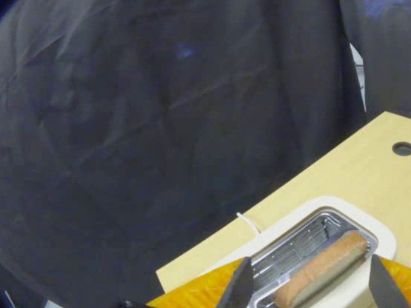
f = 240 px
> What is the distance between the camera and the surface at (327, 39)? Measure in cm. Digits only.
54.5
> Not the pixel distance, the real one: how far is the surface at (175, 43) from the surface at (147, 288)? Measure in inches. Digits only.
35.1
